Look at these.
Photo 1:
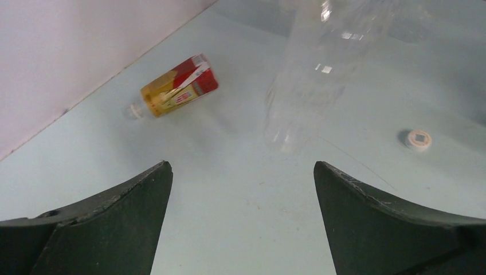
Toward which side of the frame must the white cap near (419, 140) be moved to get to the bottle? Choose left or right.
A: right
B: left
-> B
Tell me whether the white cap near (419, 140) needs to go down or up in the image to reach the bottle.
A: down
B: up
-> B
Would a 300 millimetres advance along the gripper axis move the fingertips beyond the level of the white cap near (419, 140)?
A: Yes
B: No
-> A
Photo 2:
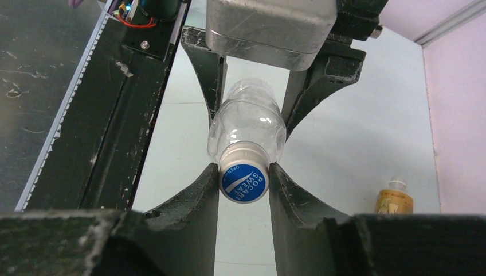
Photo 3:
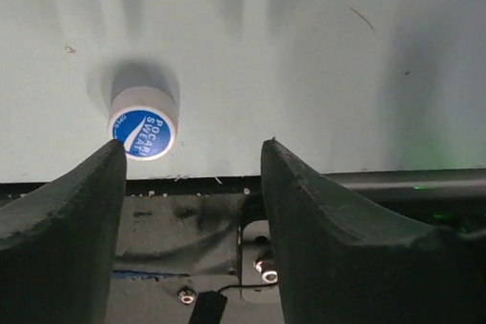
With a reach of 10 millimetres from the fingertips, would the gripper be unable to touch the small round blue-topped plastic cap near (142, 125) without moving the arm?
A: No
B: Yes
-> B
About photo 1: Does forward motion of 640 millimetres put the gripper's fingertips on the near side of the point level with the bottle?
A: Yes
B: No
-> B
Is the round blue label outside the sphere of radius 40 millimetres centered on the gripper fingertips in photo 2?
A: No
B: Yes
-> A
